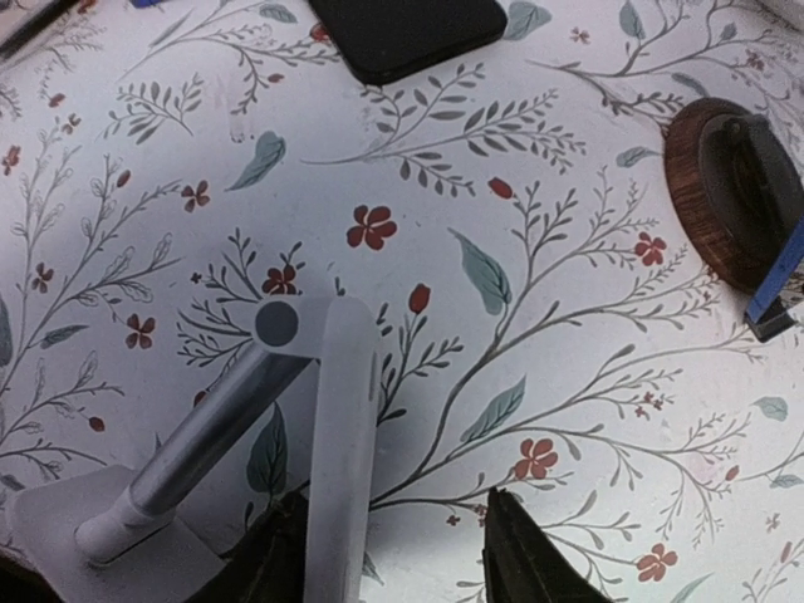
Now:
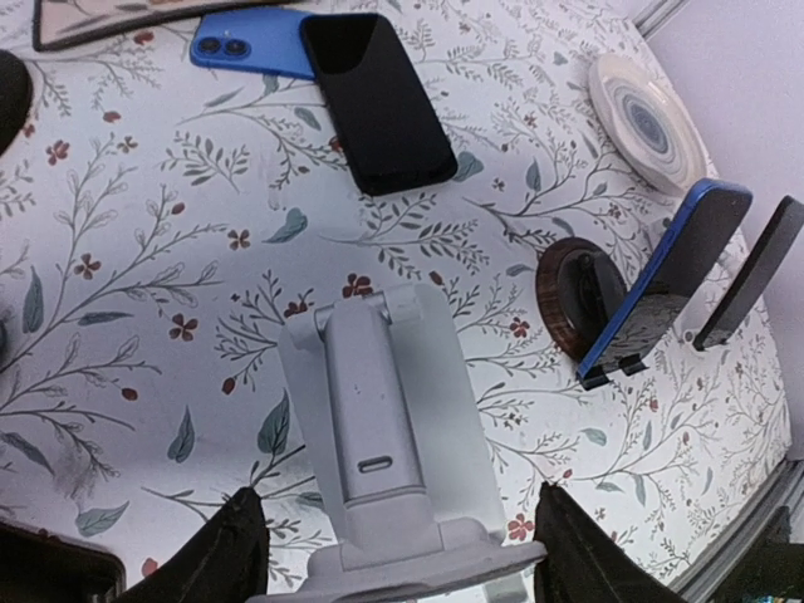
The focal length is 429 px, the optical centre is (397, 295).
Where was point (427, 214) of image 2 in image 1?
[473, 93]
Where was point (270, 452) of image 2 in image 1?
[266, 491]
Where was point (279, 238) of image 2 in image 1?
[248, 179]
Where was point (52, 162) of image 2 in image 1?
[7, 173]
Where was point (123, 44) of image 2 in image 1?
[68, 21]
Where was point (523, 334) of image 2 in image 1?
[657, 260]
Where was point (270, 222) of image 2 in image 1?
[234, 161]
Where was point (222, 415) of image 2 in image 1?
hidden
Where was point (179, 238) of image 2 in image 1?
[126, 215]
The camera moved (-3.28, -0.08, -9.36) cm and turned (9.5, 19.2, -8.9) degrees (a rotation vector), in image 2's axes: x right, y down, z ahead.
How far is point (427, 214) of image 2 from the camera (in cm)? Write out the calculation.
Match in image 1: (473, 93)
Lens distortion: too large to triangulate
Estimated depth ≈ 25.9 cm
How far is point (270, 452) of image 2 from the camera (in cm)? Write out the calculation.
Match in image 1: (266, 491)
Lens distortion: too large to triangulate
Estimated depth ≈ 18.8 cm
